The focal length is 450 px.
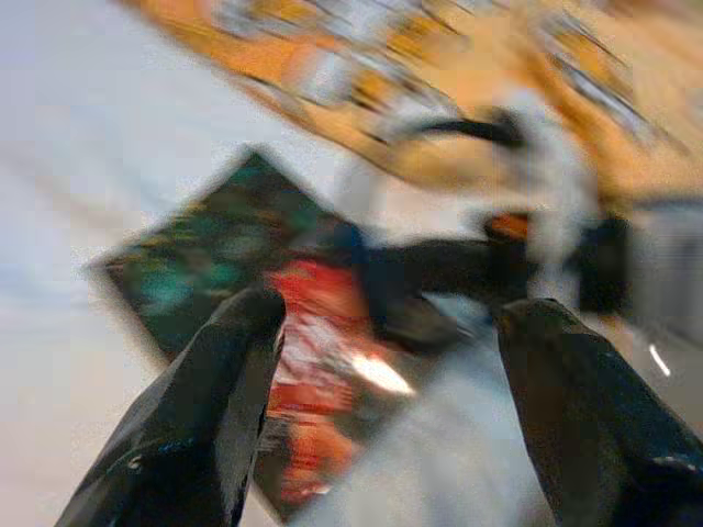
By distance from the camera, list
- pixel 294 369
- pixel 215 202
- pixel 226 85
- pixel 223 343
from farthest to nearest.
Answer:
1. pixel 226 85
2. pixel 215 202
3. pixel 294 369
4. pixel 223 343

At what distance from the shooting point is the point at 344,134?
16.11 inches

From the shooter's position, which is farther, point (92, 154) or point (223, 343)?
point (92, 154)

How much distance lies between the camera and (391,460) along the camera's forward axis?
0.817ft

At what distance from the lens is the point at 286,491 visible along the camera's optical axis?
23.7 cm

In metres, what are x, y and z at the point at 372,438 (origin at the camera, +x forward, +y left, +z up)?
(0.253, -0.010, -0.098)

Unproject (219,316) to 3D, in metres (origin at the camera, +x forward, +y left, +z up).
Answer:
(0.081, 0.025, -0.010)

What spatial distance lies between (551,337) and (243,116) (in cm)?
41.6

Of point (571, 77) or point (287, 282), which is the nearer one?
point (287, 282)

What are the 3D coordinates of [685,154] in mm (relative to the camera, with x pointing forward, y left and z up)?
(364, -267, 88)

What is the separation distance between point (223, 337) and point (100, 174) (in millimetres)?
379

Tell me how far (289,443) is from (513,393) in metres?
0.179

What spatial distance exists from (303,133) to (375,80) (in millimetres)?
98

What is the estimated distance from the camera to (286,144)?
41.0cm

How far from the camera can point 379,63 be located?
18.90 inches

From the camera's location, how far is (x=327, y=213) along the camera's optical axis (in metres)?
0.347

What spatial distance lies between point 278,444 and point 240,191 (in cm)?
20.4

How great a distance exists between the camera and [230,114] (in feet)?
1.440

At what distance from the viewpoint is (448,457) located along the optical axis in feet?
0.838

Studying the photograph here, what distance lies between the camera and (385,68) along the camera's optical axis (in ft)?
1.539

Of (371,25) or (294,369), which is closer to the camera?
(294,369)

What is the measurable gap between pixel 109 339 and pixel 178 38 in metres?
0.407

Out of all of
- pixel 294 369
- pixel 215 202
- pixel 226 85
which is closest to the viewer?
pixel 294 369
